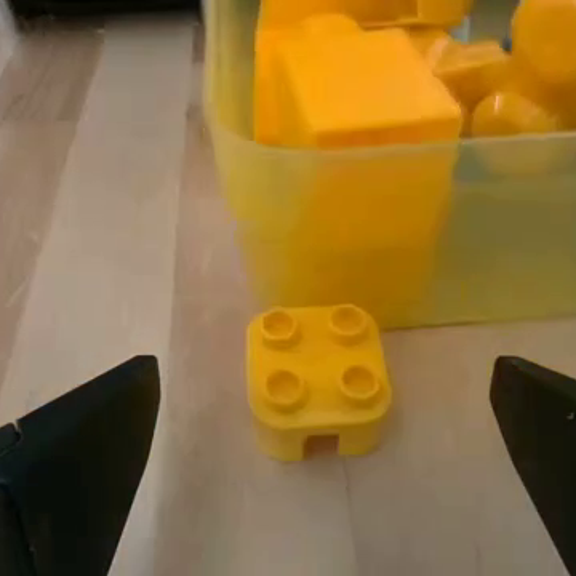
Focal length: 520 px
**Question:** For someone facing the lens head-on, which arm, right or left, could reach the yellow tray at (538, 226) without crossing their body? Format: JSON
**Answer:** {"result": "left"}

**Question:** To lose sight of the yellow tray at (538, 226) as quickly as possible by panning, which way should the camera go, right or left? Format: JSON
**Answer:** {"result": "left"}

